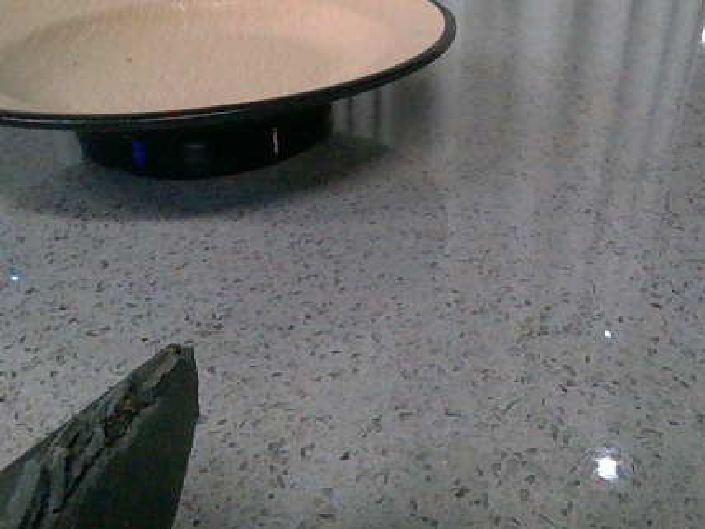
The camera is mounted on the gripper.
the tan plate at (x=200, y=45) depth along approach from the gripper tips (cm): 25.6
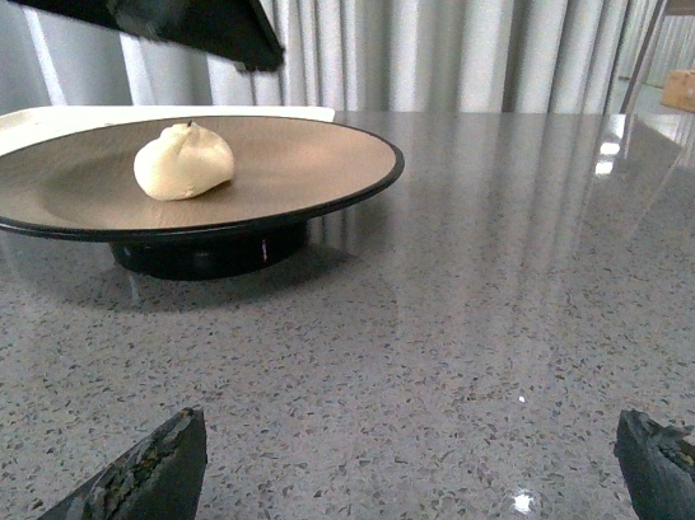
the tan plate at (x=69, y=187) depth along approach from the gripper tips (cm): 20.2
